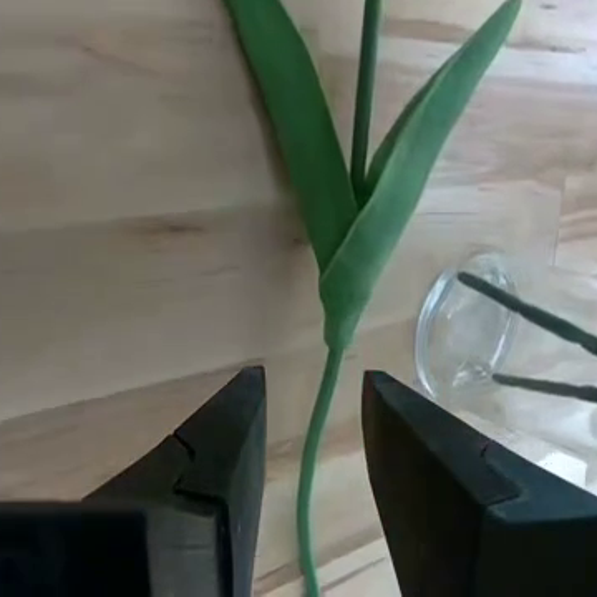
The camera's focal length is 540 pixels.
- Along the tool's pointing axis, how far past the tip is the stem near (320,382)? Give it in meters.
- Approximately 0.057 meters.
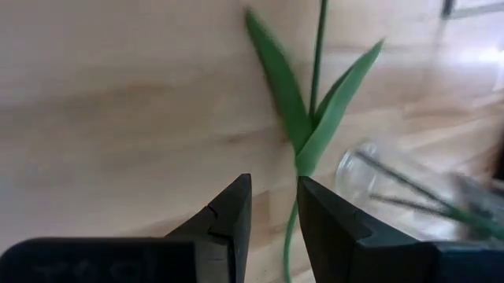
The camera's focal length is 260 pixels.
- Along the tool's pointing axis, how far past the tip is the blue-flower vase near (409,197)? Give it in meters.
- Approximately 0.136 meters.
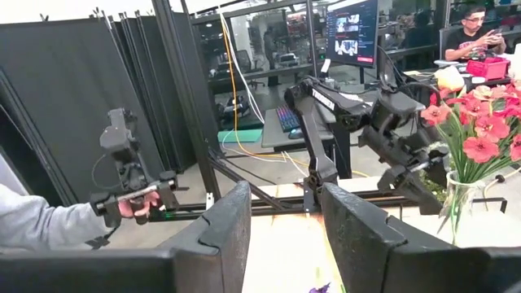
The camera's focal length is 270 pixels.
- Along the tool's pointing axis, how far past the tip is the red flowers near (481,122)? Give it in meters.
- Approximately 0.252 meters.
